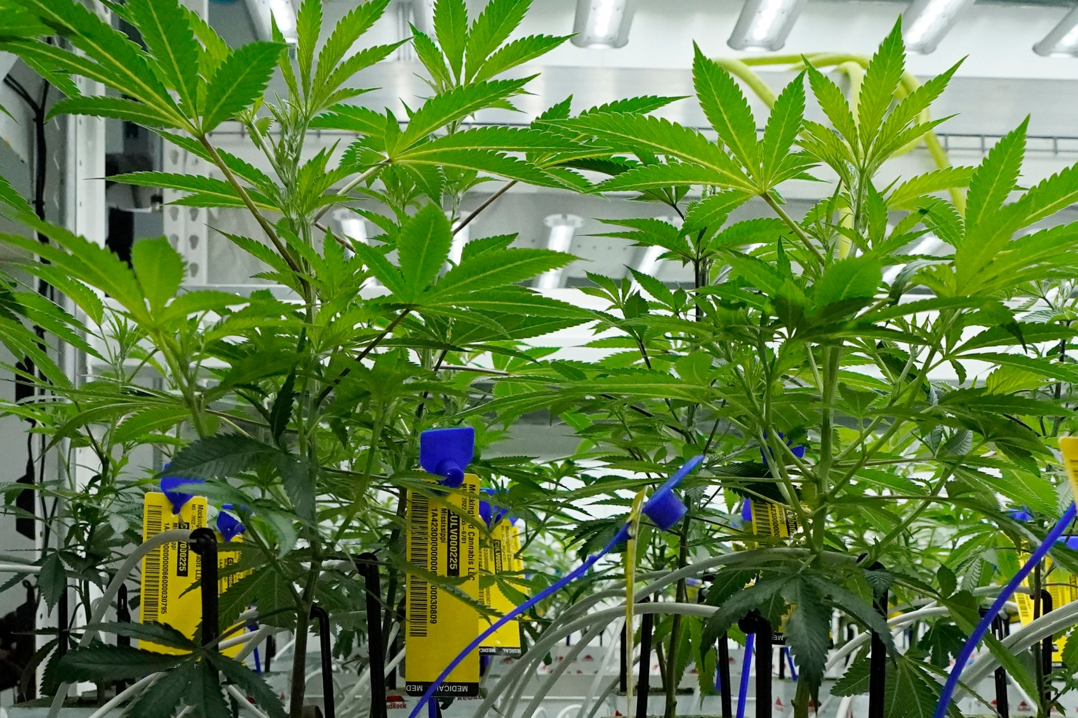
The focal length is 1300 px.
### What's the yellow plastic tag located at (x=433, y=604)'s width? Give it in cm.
approximately 3.1 centimeters

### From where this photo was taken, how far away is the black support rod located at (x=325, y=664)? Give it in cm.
approximately 65.7 centimeters

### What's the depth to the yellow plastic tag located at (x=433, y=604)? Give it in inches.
approximately 23.0 inches

